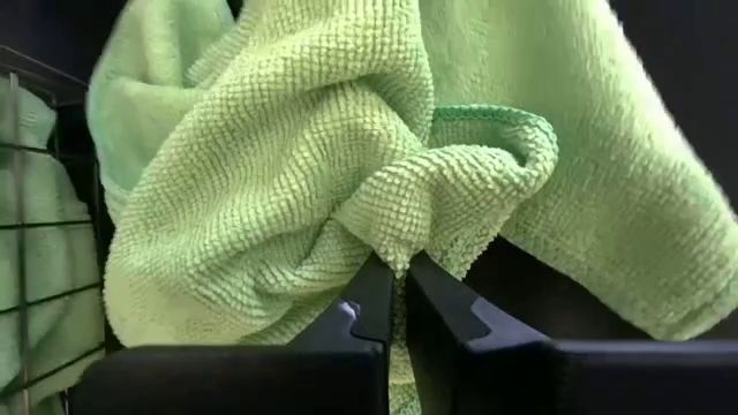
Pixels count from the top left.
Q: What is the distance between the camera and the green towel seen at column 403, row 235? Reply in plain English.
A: 9.3 centimeters.
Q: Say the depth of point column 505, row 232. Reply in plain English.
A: Estimated at 11.3 centimeters.
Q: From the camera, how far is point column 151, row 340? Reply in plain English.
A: Roughly 10.8 centimeters from the viewpoint.
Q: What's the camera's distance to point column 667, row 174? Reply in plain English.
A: It's about 9.0 centimeters away.
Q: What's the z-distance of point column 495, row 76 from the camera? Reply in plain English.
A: Roughly 11.0 centimeters from the viewpoint.
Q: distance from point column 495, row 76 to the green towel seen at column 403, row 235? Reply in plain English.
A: Best guess: 5.6 centimeters.
